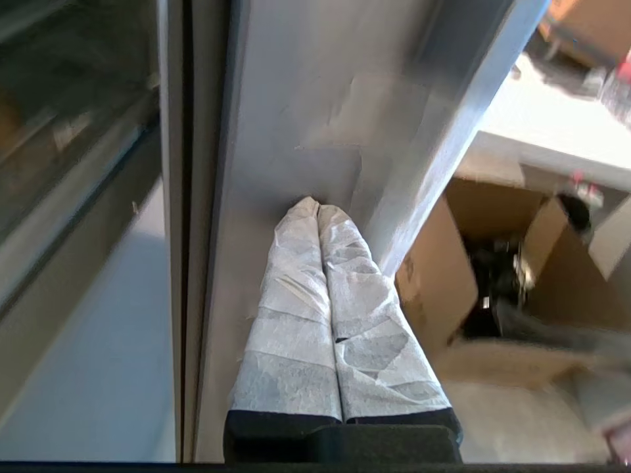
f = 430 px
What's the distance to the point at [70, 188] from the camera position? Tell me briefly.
The depth of the point at [70, 188] is 50.1 centimeters.
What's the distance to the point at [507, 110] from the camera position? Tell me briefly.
The depth of the point at [507, 110] is 78.2 centimeters.
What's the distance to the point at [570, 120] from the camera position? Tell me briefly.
The depth of the point at [570, 120] is 78.9 centimeters.
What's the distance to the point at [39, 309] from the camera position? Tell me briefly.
The depth of the point at [39, 309] is 42.1 centimeters.
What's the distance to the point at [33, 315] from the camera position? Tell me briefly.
The depth of the point at [33, 315] is 41.5 centimeters.
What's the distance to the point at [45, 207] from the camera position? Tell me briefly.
The depth of the point at [45, 207] is 46.0 centimeters.
